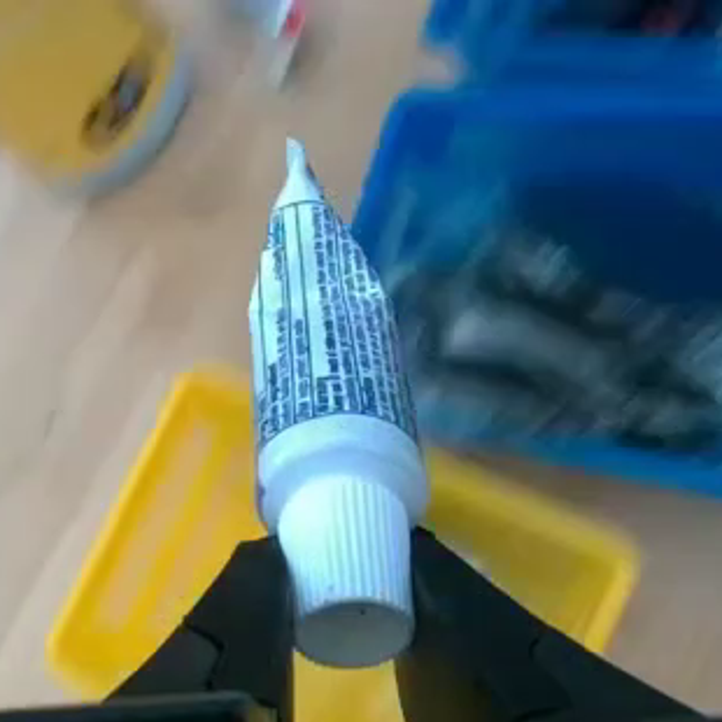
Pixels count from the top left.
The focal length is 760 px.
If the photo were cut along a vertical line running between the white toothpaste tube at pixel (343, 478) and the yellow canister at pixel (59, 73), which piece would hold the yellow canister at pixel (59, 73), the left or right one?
Left.
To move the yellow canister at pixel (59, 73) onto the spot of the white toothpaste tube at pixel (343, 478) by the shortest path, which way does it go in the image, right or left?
Right.
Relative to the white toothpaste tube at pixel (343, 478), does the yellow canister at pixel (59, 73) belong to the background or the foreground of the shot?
The background.
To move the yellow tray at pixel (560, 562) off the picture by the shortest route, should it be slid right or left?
Right.
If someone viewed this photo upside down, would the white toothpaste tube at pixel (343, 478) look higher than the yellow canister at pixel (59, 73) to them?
Yes.
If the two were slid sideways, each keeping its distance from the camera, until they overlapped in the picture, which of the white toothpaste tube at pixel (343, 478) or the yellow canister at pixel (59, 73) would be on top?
The white toothpaste tube.
